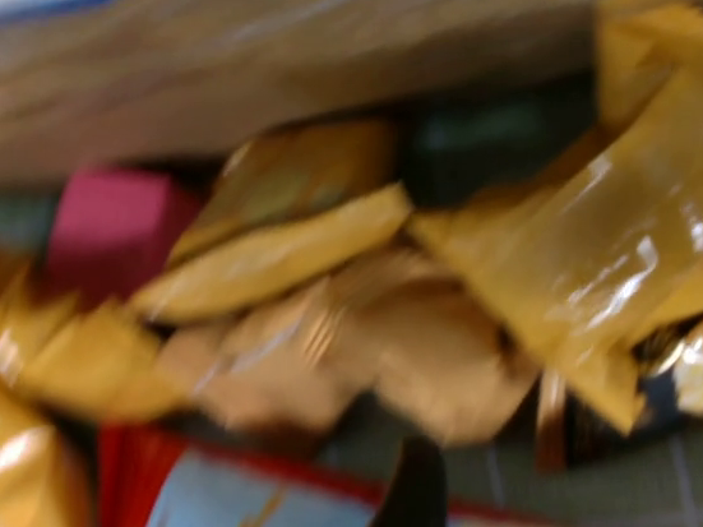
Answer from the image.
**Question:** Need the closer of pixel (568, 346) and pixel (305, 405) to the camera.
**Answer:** Pixel (568, 346) is nearer.

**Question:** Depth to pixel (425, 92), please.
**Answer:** Looks like 21.5 cm.

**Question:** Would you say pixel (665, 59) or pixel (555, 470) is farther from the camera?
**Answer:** Pixel (555, 470) is the more distant one.

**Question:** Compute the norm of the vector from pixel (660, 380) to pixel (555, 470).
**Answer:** Estimated: 3.7 cm.

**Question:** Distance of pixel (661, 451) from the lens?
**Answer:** It's about 19.9 cm away.

